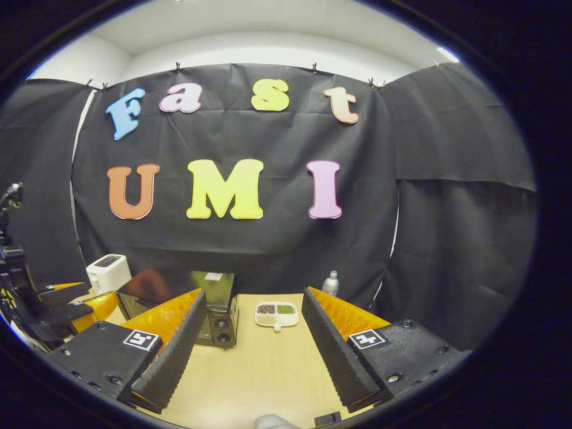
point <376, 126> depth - 88 cm
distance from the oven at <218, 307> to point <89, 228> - 76 cm
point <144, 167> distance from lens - 65 cm
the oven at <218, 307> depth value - 39 cm
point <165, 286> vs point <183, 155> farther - point <183, 155>
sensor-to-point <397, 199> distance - 91 cm
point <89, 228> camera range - 51 cm
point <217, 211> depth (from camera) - 80 cm
